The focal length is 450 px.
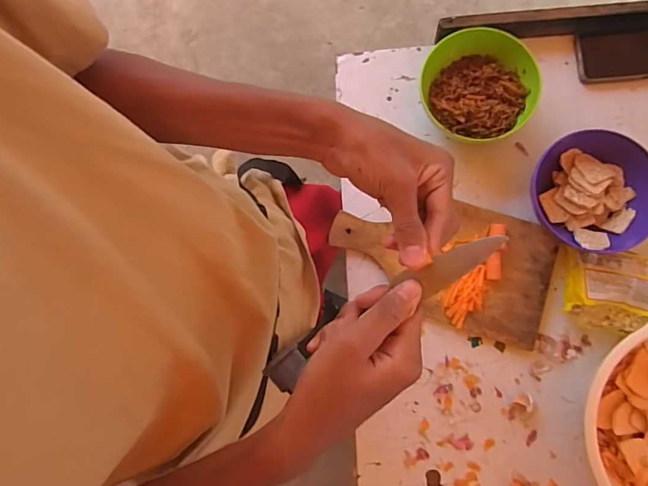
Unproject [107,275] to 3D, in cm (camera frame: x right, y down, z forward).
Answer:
(-11.9, 1.7, 25.4)

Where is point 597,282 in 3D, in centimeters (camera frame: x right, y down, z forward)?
(33.7, 4.8, 54.6)

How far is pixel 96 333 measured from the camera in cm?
25.0

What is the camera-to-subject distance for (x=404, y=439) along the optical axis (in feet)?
1.978

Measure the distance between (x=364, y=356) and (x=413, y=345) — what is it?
0.122 feet

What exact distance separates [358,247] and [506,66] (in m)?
0.320

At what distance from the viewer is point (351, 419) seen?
0.956 feet

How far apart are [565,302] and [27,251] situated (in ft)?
1.896

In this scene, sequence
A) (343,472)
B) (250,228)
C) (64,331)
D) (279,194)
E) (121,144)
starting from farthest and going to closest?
(343,472) → (279,194) → (250,228) → (121,144) → (64,331)

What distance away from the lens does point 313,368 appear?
0.952 ft

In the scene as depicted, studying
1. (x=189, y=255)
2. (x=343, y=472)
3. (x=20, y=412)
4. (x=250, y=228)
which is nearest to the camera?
(x=20, y=412)

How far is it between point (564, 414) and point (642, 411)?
0.087m

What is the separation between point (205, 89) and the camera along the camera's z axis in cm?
32.5

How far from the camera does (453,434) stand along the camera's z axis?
0.596m

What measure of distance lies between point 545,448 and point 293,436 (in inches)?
17.53

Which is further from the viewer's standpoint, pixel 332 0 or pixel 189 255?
pixel 332 0

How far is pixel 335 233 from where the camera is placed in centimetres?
62.9

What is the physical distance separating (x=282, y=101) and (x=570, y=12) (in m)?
0.520

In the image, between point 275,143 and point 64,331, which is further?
point 275,143

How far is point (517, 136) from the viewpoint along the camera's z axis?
2.082 ft

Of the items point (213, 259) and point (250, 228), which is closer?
point (213, 259)

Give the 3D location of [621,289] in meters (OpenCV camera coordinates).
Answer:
(0.367, 0.056, 0.546)

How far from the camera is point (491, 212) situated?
1.996ft
